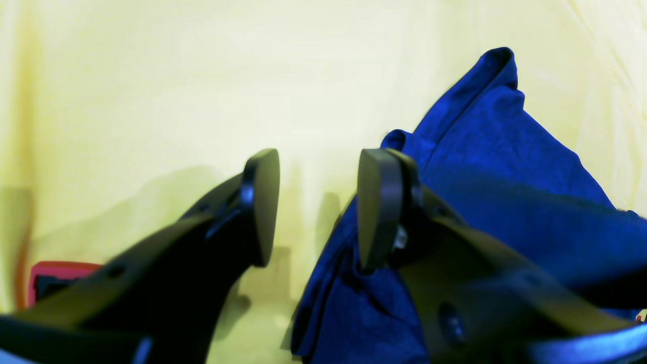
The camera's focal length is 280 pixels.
How much further from the lens than the point at x=29, y=141 is the T-shirt at x=506, y=166 in mm? A rough figure will do. 115
How much distance lies between the T-shirt at x=506, y=166 and the point at x=500, y=177, point to point in mm? A rough figure will do. 13
Which is the more faraway one, the point at x=166, y=55 or the point at x=417, y=188? point at x=166, y=55
The point at x=93, y=265 is how far from the camera in mm? A rough figure will do. 135
How far away from the viewer does the point at x=180, y=199 sit in mm? A rough figure will do. 150
Estimate depth: the point at x=500, y=177. Report lengths in mm. A rough figure will do. 234
